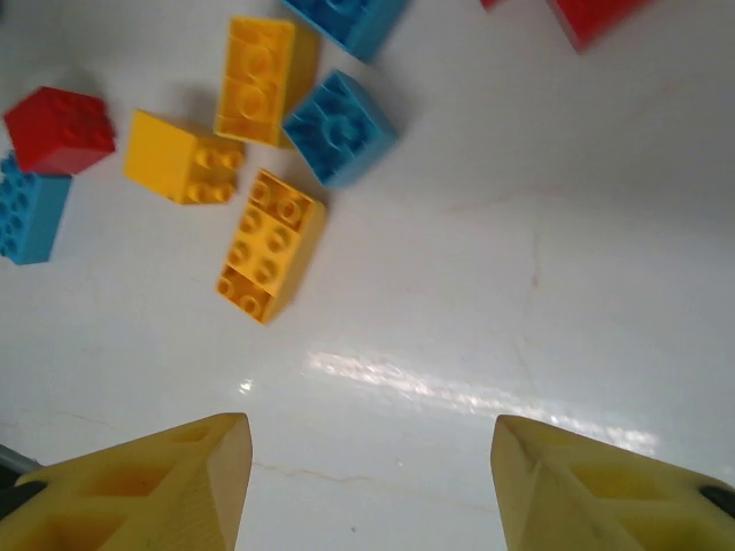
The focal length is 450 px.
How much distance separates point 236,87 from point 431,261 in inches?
4.31

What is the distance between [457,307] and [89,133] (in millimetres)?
211

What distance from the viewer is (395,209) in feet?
0.624

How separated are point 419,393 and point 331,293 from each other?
0.060m

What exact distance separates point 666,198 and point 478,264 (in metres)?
0.067

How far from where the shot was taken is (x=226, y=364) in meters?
0.244

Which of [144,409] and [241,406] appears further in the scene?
[144,409]

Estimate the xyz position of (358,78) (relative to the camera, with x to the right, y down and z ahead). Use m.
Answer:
(-0.003, -0.082, 0.187)

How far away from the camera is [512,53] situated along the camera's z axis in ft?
0.533

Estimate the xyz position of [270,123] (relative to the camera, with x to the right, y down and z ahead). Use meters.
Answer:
(-0.039, -0.063, 0.187)

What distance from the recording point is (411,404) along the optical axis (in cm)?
20.2

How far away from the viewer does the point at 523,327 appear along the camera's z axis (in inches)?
6.95

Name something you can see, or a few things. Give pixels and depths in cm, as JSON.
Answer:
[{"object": "yellow brick", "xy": [269, 246], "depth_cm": 19.4}]

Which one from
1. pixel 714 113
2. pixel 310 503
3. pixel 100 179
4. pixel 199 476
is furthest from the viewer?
pixel 100 179

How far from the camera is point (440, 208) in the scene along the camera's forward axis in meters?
0.182

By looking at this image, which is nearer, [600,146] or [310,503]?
[600,146]

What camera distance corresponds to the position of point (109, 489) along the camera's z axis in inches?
2.73

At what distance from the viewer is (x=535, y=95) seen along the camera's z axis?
0.531 feet
